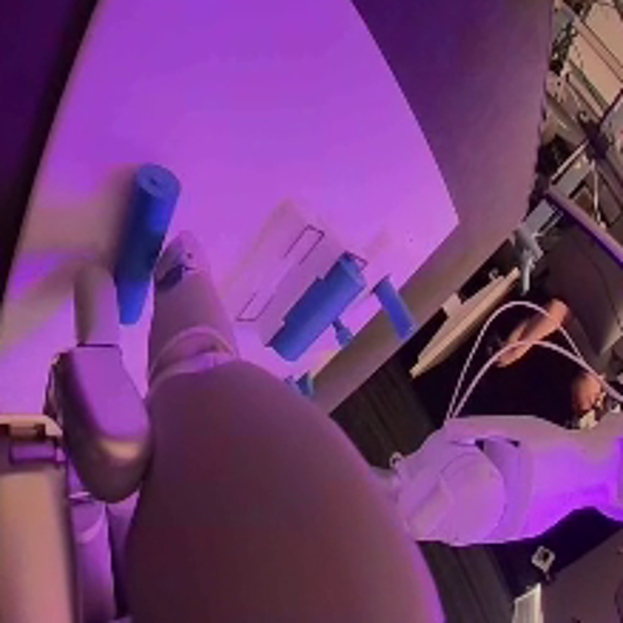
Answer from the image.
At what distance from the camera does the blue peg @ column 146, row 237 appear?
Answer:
~10.5cm
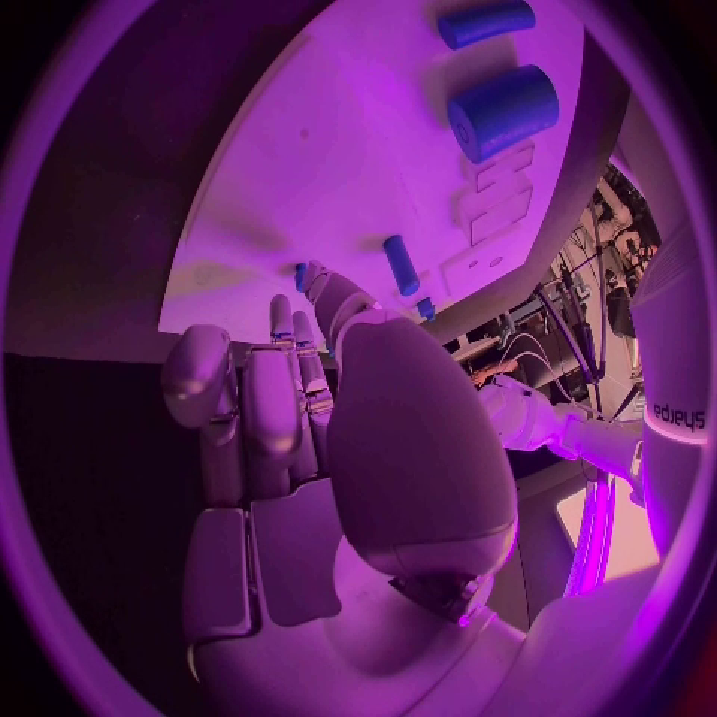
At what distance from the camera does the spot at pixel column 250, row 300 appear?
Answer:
~17.2cm
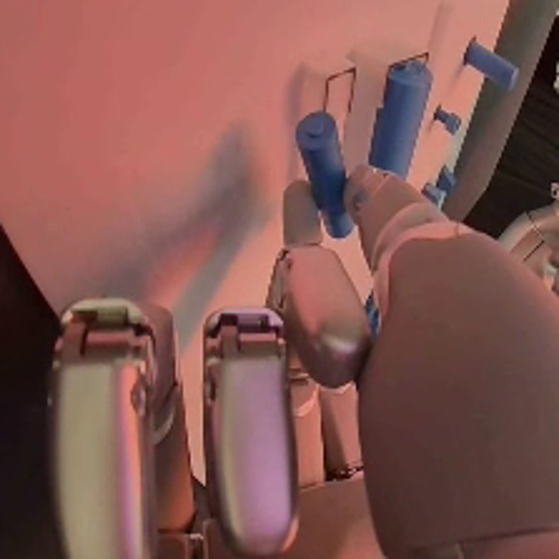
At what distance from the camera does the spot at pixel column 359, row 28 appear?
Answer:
~13.2cm
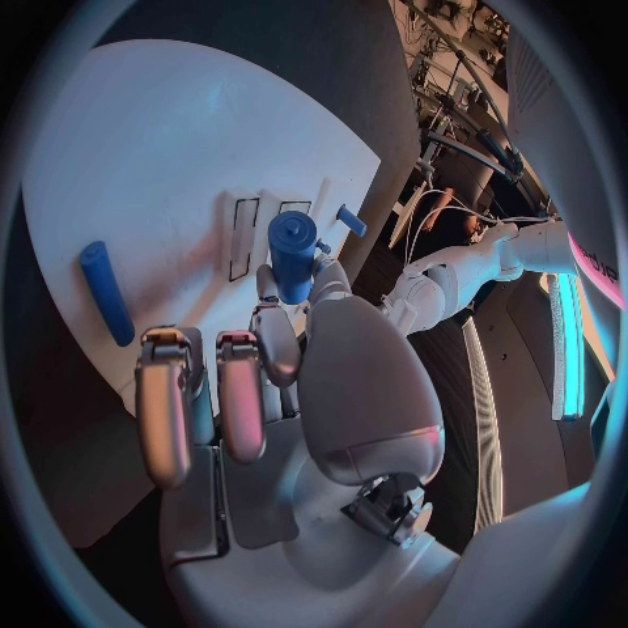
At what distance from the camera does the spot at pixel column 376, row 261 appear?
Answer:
~192.7cm
